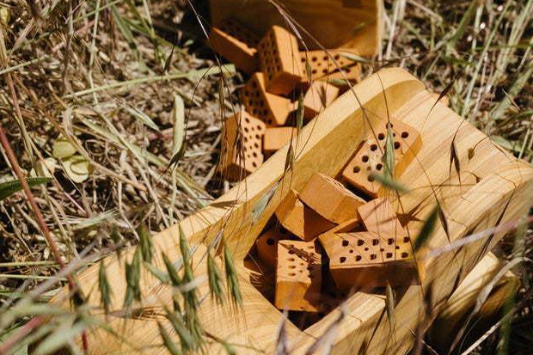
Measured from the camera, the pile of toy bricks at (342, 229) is forty-seven centimetres away.
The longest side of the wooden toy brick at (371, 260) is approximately three centimetres.
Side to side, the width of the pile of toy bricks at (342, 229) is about six centimetres.
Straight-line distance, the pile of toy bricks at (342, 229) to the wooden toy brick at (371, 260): three centimetres.
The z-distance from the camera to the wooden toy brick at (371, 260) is forty-four centimetres.
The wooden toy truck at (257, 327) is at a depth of forty-four centimetres.
